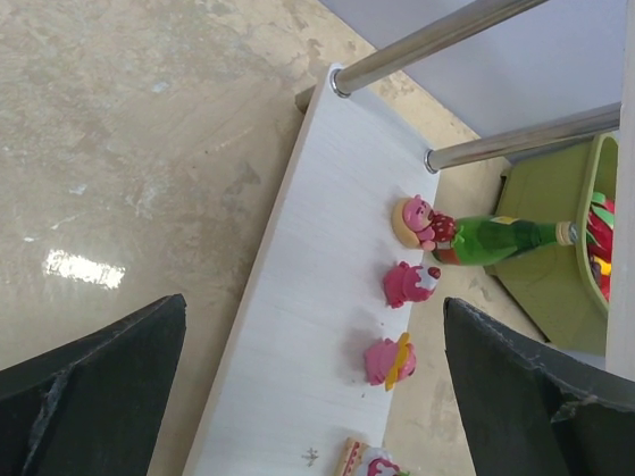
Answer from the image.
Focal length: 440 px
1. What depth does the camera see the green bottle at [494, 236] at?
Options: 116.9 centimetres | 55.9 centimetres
55.9 centimetres
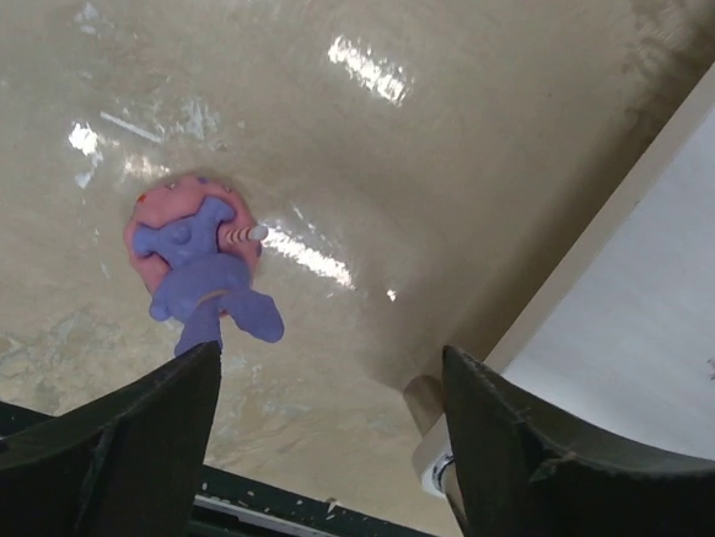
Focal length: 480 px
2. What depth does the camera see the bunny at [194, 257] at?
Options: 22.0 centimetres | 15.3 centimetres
22.0 centimetres
